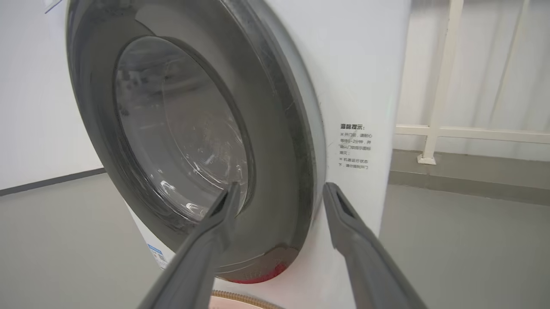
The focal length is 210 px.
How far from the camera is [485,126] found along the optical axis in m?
0.836

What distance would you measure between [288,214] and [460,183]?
1.000 m

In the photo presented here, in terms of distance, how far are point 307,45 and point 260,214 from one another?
0.175 meters

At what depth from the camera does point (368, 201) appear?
8.17 inches

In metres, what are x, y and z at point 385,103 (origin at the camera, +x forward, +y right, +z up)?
(0.175, 0.096, 0.042)

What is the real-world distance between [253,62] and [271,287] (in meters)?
0.381

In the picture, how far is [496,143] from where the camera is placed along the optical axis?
86.0 centimetres

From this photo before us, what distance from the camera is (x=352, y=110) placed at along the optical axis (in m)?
0.190

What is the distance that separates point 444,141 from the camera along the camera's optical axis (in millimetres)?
956

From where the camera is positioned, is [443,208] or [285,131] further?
[443,208]

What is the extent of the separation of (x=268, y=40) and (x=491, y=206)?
1.100 m

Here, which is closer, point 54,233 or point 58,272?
point 58,272

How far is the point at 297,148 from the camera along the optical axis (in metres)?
0.169

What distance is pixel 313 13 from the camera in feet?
0.572

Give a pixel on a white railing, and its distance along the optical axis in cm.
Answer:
[438, 85], 82.8 cm

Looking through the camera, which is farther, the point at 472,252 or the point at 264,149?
the point at 472,252

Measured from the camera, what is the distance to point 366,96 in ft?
0.590

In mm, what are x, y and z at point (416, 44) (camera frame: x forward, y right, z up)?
(833, 594, 448)
